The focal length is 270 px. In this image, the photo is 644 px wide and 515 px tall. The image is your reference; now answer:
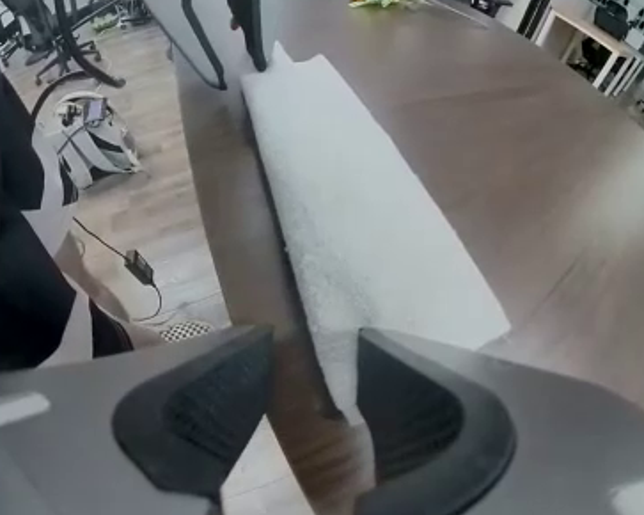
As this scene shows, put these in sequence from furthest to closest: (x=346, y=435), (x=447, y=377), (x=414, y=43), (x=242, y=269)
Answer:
1. (x=414, y=43)
2. (x=242, y=269)
3. (x=346, y=435)
4. (x=447, y=377)

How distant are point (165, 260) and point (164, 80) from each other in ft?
4.350

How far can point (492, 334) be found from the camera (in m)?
0.135

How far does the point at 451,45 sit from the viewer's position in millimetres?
310

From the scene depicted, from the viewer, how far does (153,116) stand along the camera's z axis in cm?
121.0

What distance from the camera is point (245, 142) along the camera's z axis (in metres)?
0.182

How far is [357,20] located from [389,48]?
0.118 meters

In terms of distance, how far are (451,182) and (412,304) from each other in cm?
10.5

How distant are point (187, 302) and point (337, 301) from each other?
886 mm

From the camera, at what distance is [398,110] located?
215 millimetres

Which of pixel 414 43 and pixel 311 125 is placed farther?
pixel 414 43

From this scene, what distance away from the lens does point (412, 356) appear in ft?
0.281

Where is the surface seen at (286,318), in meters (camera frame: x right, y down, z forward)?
(-0.017, 0.031, 0.135)

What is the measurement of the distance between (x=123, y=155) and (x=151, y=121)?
0.397m

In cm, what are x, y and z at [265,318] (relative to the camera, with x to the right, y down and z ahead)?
(-2.8, 3.1, 13.4)

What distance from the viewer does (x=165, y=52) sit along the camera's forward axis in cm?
152.0

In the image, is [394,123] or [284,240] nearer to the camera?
[284,240]

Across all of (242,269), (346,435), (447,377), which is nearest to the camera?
(447,377)

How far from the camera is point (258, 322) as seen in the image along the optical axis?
0.133 metres

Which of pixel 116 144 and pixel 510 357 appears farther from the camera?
pixel 116 144

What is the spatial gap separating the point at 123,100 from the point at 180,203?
1020 millimetres

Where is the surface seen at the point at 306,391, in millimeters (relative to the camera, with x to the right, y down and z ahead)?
(-7, 63, 123)

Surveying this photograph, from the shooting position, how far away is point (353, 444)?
11.4 centimetres
